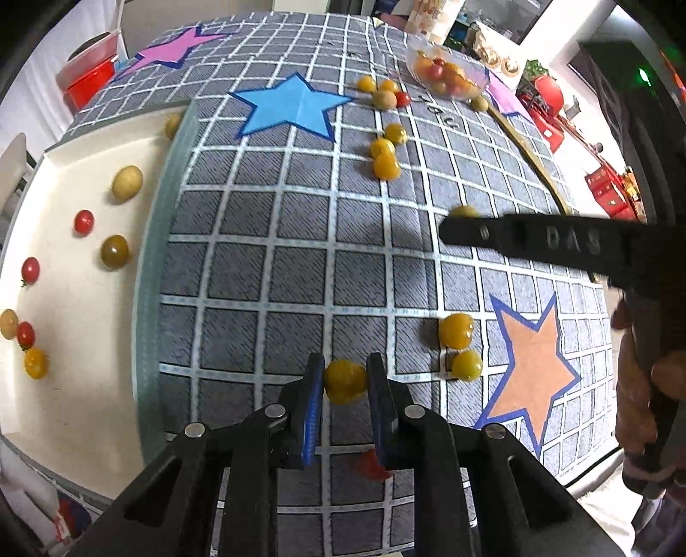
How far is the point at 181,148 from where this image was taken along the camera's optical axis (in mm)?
148

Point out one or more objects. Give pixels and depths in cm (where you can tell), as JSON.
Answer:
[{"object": "red-lidded box", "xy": [88, 79]}, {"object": "yellow cherry tomato", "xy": [345, 380], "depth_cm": 11.1}, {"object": "white tray", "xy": [77, 300]}]

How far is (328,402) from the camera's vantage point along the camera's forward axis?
14.5cm

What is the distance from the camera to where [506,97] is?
0.33 m

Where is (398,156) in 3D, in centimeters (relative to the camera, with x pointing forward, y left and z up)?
(21.2, -4.8, 12.2)

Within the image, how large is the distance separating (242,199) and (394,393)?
0.524 ft

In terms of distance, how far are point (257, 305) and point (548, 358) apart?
9.90 inches

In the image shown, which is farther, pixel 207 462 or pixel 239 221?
pixel 239 221

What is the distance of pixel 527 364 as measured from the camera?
0.595 feet

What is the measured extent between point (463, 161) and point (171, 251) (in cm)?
27.7

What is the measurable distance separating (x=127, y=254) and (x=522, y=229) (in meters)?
0.21

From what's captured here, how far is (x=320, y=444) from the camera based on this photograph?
137 mm

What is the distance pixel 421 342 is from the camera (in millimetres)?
167

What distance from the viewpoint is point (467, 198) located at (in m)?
0.22

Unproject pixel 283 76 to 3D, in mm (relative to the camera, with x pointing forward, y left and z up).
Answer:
(222, 72, 247)

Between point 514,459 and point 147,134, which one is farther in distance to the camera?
point 147,134

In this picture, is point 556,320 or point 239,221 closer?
point 239,221

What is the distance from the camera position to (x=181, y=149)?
148mm
